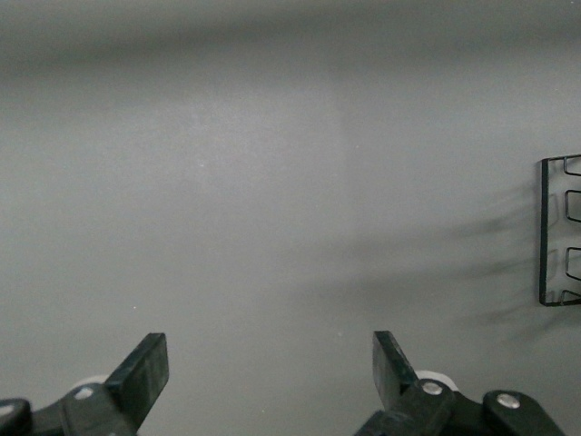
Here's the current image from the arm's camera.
[request] Depth reading at the surface at column 479, row 289? Report lengths in centimeters.
[reply] ~54.7 cm
[request] Distance to the surface at column 428, row 128 exceeds distance to the surface at column 166, row 365 by how much? Report lengths in centimeters.
[reply] ~36.4 cm
[request] Would the surface at column 140, row 75 be more than 30 cm from the camera in this shot? Answer yes or no.
[reply] yes
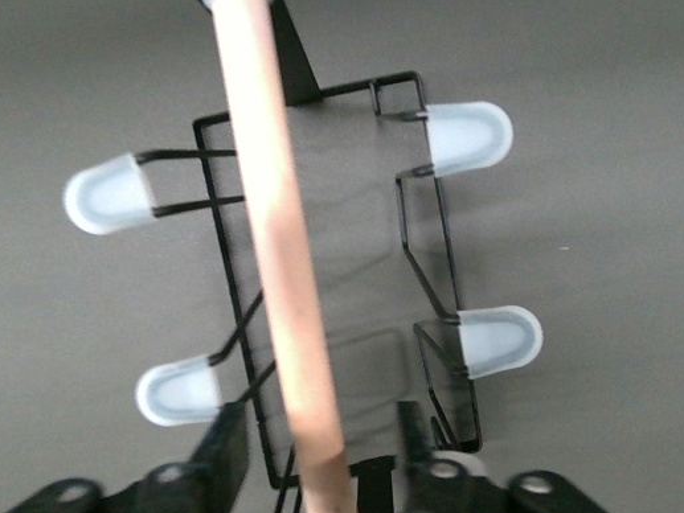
[request] Depth reading at the surface at column 98, row 316? Report lengths in centimeters.
[reply] ~32.1 cm
[request] Distance to the surface at column 353, row 234 exceeds distance to the surface at column 458, row 147 by how much? Report lengths in centimeters.
[reply] ~16.1 cm
[request] Would the surface at column 510, row 425 be more than 60 cm from the camera in this shot? Answer yes or no.
[reply] no
